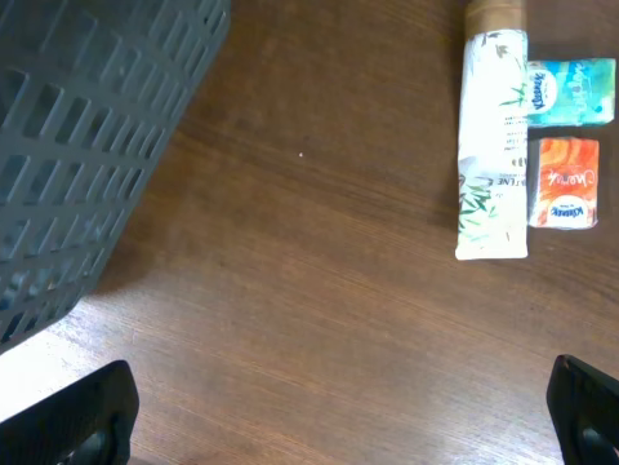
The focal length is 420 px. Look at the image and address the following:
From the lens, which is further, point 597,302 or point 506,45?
point 597,302

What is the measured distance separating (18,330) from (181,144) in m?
0.189

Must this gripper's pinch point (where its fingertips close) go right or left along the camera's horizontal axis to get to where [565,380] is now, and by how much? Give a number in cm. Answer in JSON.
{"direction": "right", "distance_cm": 4.7}

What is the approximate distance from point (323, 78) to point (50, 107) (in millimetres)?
224

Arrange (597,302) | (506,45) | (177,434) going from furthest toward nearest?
(177,434)
(597,302)
(506,45)

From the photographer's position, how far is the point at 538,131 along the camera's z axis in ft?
1.165

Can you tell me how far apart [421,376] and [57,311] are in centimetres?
31.1

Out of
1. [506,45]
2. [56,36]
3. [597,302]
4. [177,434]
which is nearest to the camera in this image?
[56,36]

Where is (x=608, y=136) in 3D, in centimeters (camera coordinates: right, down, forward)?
(26.7, -8.6, 35.0)

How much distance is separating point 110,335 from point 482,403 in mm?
351

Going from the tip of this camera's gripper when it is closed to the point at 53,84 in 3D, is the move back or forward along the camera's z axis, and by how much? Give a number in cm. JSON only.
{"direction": "forward", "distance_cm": 11.0}

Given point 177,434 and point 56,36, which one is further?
point 177,434

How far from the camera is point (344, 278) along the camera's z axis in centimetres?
37.9

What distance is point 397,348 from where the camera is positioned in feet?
1.240

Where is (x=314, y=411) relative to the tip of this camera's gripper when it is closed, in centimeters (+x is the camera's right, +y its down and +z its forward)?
(-0.3, 13.2, 29.3)

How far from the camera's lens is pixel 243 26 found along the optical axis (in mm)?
377

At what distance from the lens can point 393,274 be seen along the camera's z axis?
375 millimetres

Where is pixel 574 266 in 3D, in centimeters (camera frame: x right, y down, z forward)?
(24.0, 3.1, 35.8)

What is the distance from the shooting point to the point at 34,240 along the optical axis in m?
0.261

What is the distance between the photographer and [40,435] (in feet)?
0.240

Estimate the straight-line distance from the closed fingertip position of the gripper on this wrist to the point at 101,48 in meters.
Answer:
0.213

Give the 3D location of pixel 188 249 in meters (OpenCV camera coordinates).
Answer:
(-0.108, 0.016, 0.391)

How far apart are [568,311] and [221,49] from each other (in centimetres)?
39.3

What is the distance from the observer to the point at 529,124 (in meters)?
0.334

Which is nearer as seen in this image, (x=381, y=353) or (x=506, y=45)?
(x=506, y=45)

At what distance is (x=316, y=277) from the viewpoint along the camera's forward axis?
382 mm

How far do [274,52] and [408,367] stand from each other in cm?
30.9
